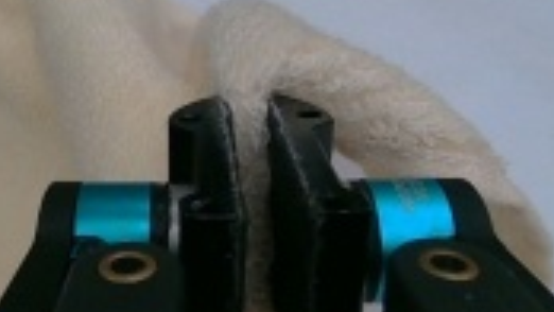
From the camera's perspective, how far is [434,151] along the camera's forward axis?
0.13 m

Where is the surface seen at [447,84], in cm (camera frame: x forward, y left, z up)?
(30.1, -6.9, 3.0)

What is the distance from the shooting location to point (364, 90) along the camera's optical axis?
0.453 feet

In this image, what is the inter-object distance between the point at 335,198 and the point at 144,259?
2.5 centimetres

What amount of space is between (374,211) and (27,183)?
0.827ft

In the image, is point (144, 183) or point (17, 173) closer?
point (144, 183)

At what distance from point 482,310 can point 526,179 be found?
21.4cm

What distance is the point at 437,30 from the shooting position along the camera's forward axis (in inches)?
12.62

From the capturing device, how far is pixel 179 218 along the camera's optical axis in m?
0.08

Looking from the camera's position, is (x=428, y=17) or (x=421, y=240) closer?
(x=421, y=240)

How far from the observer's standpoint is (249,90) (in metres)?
0.13

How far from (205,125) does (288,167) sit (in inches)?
0.67

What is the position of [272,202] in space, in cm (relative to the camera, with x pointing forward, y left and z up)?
(10.5, 0.1, -0.7)

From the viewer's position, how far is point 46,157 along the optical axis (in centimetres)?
30.4

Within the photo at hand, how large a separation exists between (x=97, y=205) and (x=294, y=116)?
0.04m

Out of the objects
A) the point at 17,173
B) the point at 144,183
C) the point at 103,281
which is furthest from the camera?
the point at 17,173

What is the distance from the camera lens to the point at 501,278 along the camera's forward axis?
0.07m

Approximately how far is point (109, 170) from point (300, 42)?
0.06 meters

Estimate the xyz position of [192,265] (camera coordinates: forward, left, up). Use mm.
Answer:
(79, 10, -13)

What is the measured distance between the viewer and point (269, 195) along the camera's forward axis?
4.20 inches

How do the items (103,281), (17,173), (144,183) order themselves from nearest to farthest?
(103,281) → (144,183) → (17,173)

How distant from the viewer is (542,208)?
0.852 ft
